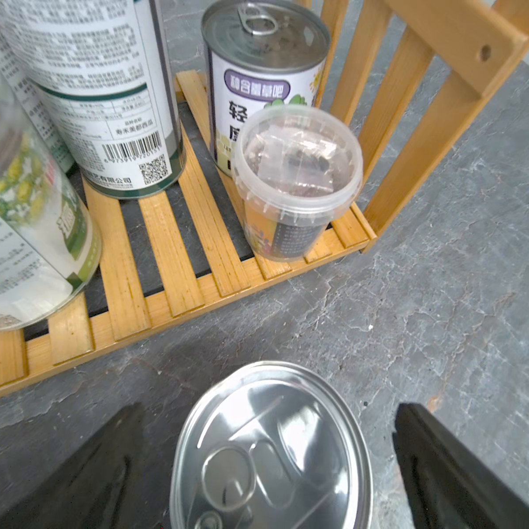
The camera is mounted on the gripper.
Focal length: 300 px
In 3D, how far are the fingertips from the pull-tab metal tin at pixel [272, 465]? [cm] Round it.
3cm
